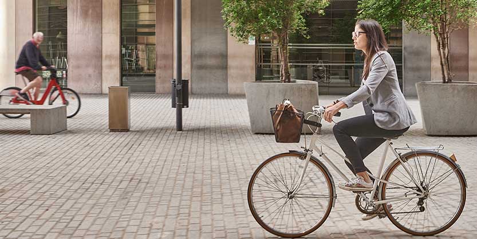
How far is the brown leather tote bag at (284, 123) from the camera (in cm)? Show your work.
Opposite edges: (287, 99), (287, 143)
Physical size ≈ 32.6 cm
Size in pixels = 143 - 99 = 44 px
Focal length ≈ 680 px
Depth = focal length * physical size / size in pixels = 680 * 32.6 / 44 = 503.8 cm
